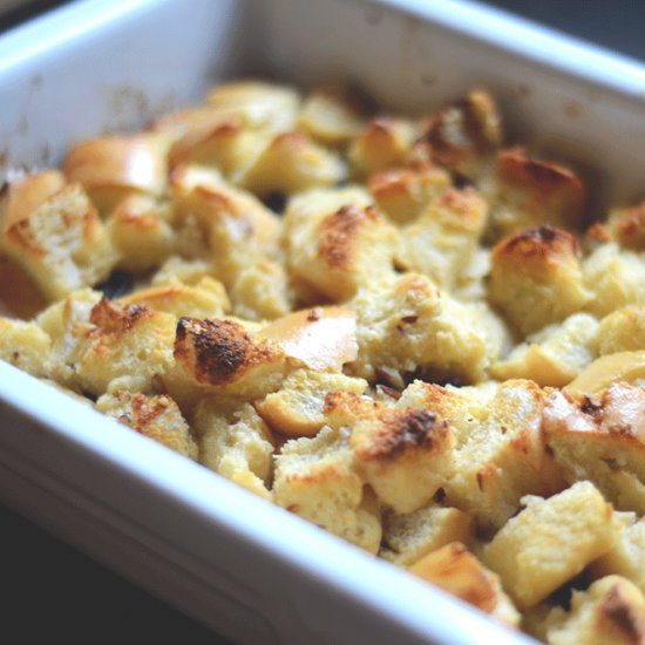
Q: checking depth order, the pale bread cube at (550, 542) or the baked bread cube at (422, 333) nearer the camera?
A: The pale bread cube is closer.
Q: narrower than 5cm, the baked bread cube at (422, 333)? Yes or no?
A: yes
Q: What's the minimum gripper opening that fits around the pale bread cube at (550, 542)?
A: 2.3cm, roughly.
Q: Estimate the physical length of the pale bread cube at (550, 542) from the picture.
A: Roughly 3.2cm at its longest.
